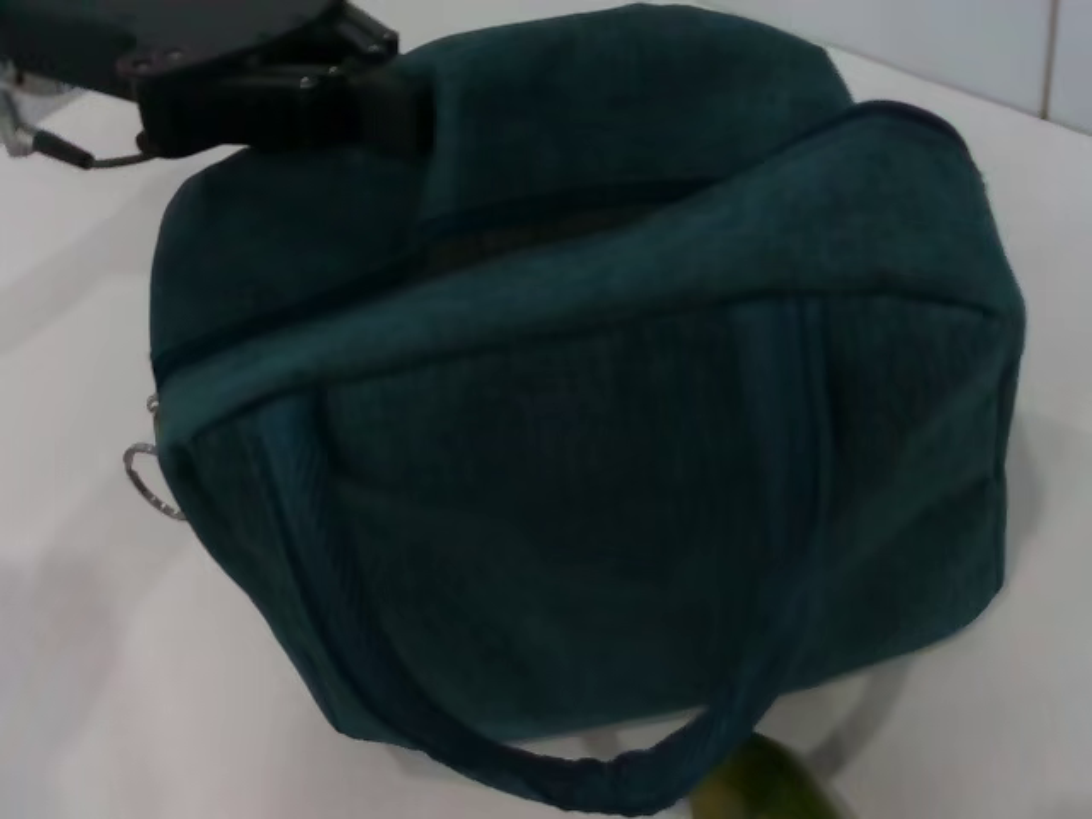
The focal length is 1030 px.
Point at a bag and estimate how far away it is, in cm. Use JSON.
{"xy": [592, 417], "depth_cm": 26.1}
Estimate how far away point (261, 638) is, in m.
0.436
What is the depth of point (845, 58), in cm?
60.3
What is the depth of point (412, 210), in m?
0.295
